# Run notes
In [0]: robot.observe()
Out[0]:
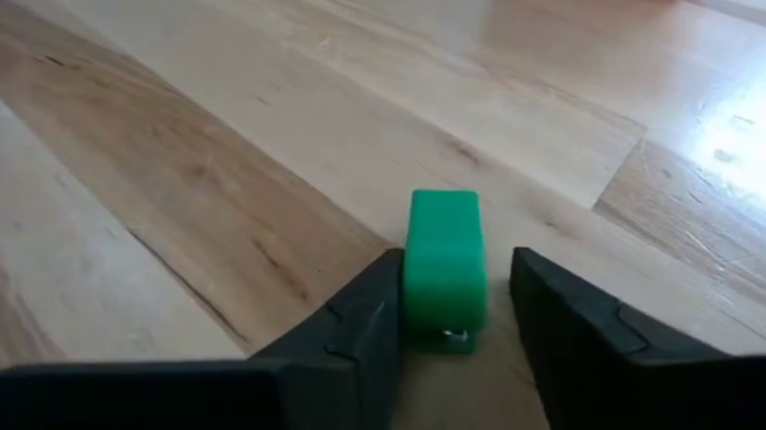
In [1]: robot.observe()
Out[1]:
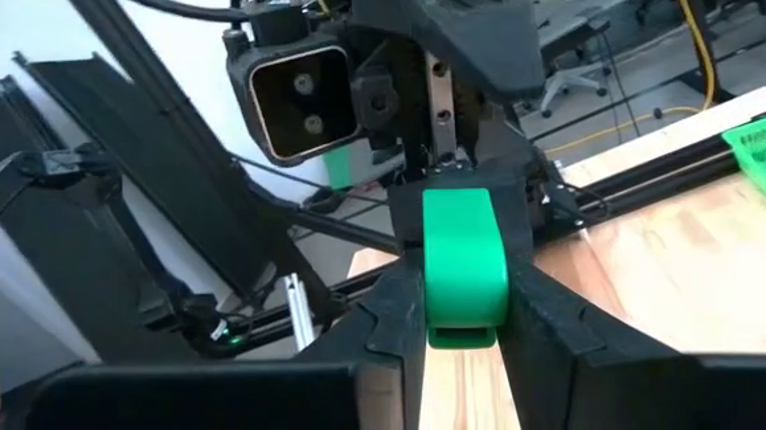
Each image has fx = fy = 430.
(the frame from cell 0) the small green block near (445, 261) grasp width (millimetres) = 17
